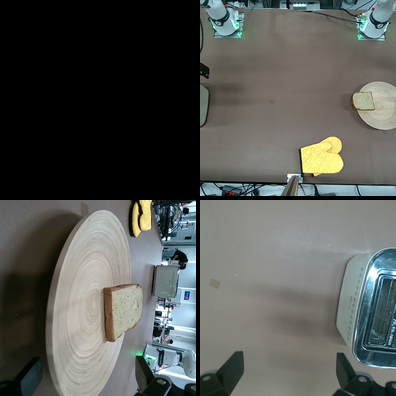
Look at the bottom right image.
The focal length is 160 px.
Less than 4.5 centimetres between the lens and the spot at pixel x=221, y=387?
No.

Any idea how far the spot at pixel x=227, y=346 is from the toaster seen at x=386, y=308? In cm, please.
About 49.3 centimetres.

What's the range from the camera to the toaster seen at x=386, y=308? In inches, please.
About 13.0 inches.

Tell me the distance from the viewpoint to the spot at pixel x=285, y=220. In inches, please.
About 17.8 inches.

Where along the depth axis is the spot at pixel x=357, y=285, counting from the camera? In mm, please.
About 337 millimetres.

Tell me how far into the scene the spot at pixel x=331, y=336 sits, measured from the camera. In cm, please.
About 51.8 centimetres.

